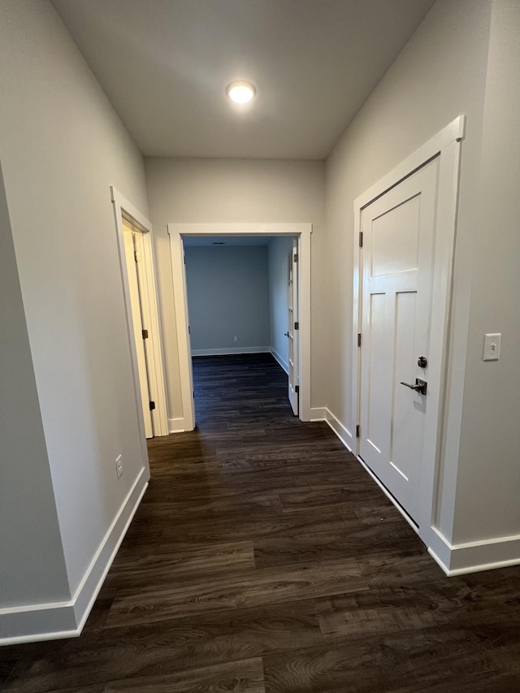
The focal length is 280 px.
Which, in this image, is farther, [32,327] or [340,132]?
[340,132]

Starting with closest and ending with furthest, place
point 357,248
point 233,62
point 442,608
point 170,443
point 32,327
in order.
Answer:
point 32,327 < point 442,608 < point 233,62 < point 357,248 < point 170,443

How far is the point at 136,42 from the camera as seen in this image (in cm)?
143

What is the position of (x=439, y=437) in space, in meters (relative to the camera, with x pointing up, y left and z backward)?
(-0.45, -0.89, -1.39)

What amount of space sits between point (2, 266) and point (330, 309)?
97.0 inches

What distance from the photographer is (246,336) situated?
6926 mm

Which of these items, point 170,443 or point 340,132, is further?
point 170,443

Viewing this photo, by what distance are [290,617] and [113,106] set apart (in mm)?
3095

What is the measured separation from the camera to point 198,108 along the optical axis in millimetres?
1916

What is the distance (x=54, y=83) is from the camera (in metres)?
1.23

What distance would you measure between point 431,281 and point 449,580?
1.46 m

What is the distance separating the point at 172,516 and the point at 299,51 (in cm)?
283

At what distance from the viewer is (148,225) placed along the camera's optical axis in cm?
249

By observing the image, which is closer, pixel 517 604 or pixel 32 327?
pixel 32 327

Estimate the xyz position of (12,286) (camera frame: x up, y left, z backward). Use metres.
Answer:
(0.21, 0.85, -0.96)

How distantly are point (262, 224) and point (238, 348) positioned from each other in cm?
446

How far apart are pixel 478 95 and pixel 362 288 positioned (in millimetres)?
1184

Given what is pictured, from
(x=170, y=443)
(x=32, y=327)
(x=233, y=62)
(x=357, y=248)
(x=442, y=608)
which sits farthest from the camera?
(x=170, y=443)

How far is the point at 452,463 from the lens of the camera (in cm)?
133

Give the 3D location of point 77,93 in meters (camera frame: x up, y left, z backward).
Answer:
(1.30, 0.94, -1.43)

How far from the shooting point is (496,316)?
3.92 feet

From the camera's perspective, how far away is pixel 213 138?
2.28m

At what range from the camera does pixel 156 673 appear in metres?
1.03
